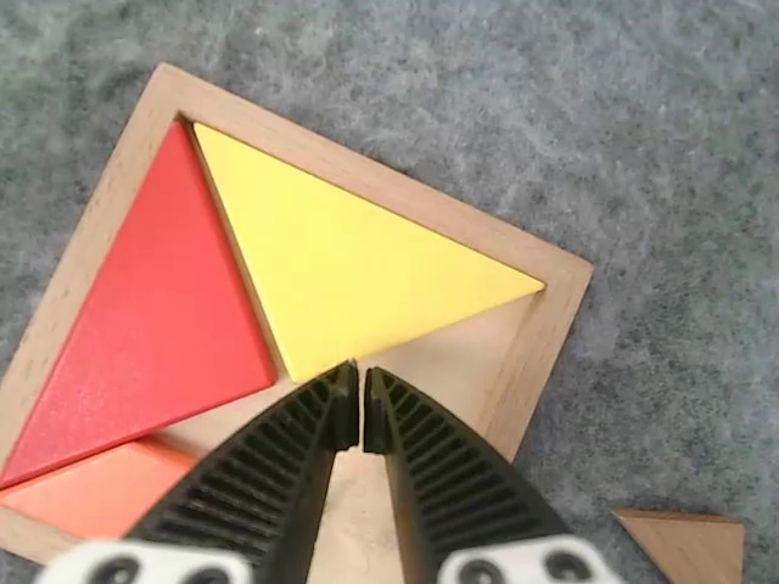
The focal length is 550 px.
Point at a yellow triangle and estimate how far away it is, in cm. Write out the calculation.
Position in the image: (341, 260)
Opposite edges: (290, 377), (371, 203)
Span in the image = sqrt((371 - 290)**2 + (377 - 203)**2) = 192 px
Real span ~ 4.8 cm
Depth = focal length * real span / span in the image = 550 * 4.8 / 192 = 13.8 cm
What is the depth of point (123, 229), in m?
0.13
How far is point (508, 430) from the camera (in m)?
0.14
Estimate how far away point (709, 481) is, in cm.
15.2
